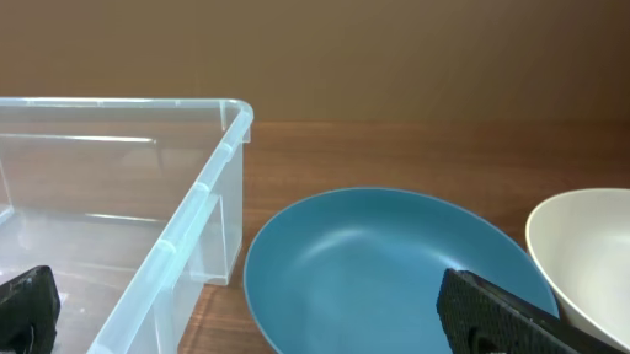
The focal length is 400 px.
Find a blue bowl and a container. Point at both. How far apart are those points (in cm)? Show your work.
Blue bowl: at (356, 248), depth ~ 36.1 cm
Container: at (85, 186), depth ~ 41.8 cm
Difference across the image ~ 27.5 cm
Depth difference = 41.8 - 36.1 = 5.7 cm
Straight-line distance = sqrt(difference across the image**2 + depth difference**2) = sqrt(27.5**2 + 5.7**2) = 28.1 cm
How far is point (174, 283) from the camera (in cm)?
19.3
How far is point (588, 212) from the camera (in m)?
0.337
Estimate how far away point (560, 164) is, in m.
0.473
